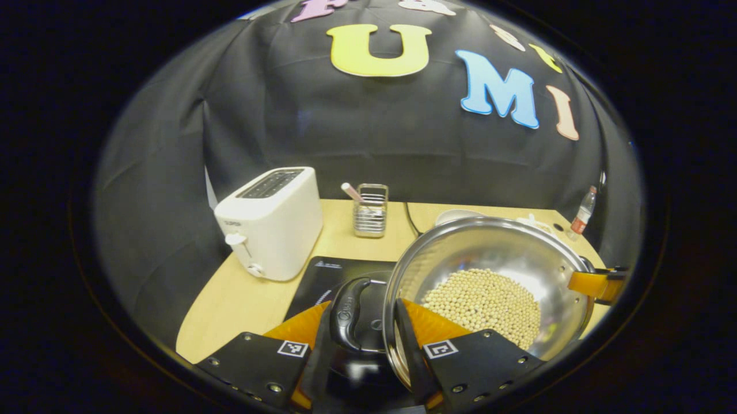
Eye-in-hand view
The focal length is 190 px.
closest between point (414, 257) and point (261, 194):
Point (414, 257).
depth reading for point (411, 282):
184 millimetres.
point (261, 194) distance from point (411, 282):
292 millimetres.
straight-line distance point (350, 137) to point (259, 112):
355 millimetres.
